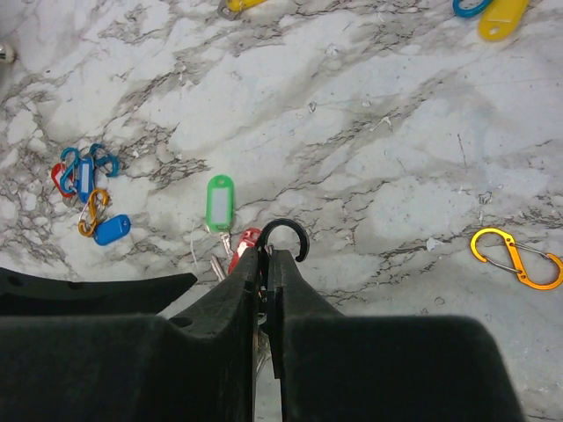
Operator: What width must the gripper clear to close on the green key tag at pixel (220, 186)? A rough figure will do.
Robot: 22 millimeters or so.
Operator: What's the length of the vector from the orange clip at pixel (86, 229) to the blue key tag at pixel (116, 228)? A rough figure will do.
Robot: ~44 millimeters
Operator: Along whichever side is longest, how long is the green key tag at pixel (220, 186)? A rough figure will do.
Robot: Around 48 millimeters long.
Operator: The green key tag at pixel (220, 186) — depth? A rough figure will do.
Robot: Somewhere near 290 millimeters.
